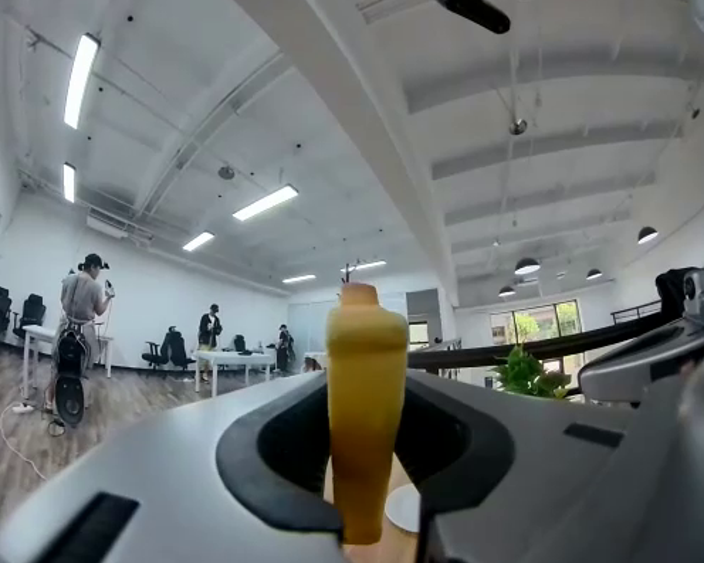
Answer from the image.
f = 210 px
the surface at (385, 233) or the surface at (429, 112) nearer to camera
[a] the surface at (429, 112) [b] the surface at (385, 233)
[a] the surface at (429, 112)
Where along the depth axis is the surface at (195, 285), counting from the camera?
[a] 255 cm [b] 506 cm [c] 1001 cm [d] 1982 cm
[b] 506 cm
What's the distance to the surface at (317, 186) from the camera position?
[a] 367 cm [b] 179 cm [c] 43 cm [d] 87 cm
[a] 367 cm
